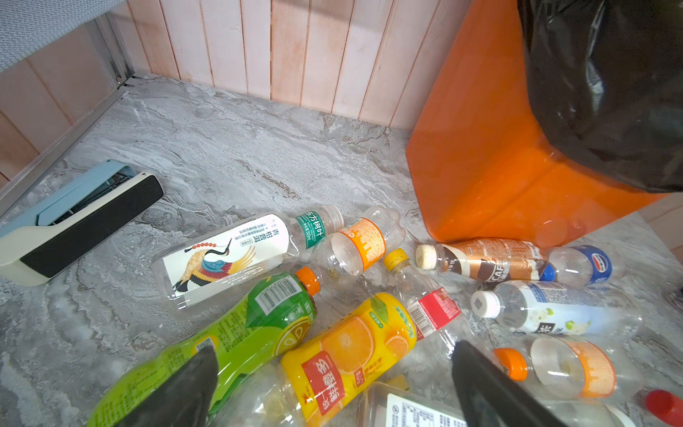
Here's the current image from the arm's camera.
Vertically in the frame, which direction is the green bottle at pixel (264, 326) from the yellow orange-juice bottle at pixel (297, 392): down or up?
up
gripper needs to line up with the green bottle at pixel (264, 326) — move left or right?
left
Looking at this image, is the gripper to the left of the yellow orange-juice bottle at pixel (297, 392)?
No
